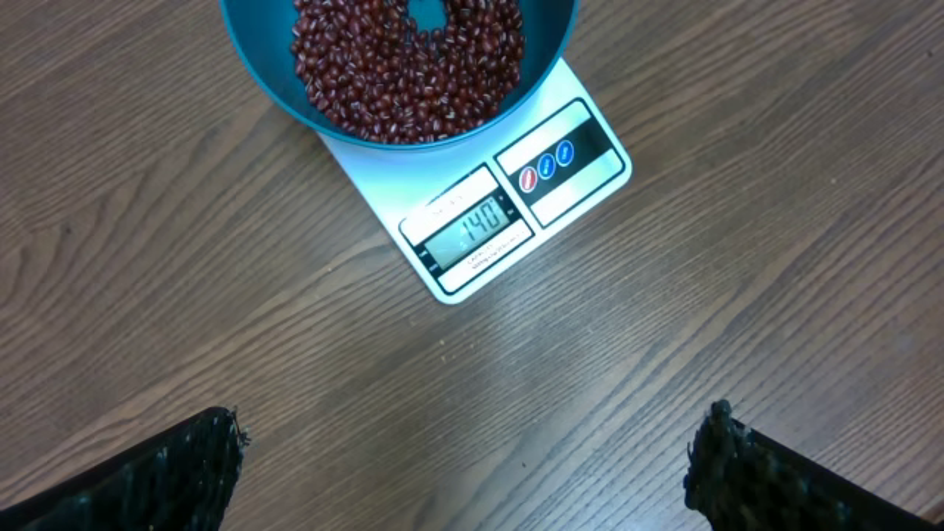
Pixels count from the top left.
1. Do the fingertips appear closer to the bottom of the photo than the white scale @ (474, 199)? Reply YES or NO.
YES
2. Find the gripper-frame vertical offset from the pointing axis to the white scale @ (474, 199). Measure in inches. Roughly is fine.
down: 1 in
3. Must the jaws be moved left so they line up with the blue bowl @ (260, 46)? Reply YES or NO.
YES
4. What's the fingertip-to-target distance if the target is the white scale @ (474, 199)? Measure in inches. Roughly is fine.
9 in
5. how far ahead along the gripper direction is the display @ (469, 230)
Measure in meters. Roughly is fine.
0.21 m
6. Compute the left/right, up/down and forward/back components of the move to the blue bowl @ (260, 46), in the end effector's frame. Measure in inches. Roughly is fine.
left: 4 in, up: 3 in and forward: 7 in
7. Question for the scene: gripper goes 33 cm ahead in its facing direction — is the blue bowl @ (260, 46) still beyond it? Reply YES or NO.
NO
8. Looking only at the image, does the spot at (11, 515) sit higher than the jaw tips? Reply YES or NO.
NO
